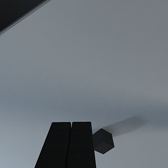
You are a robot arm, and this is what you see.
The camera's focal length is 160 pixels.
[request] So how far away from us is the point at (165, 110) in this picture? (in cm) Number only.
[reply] 26.2
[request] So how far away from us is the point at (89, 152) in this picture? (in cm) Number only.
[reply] 6.8
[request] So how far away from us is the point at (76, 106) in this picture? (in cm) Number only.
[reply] 24.7
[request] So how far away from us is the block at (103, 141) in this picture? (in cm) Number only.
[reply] 25.9
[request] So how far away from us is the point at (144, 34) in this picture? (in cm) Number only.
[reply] 18.3
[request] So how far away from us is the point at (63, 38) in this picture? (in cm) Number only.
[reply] 18.3
